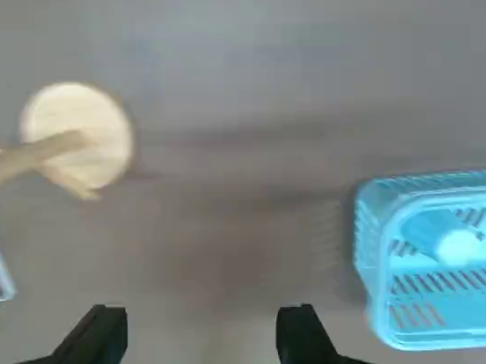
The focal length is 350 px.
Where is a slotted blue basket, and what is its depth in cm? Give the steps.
Position in the image: (434, 233)
Opposite edges: (434, 173), (434, 349)
Apparent size = 349 - 173 = 176 px
Real size ≈ 24.1 cm
Depth = focal length × real size / apparent size = 350 × 24.1 / 176 = 47.9 cm
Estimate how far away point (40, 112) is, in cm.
47.1
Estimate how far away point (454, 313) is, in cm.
46.5
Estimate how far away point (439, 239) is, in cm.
45.4
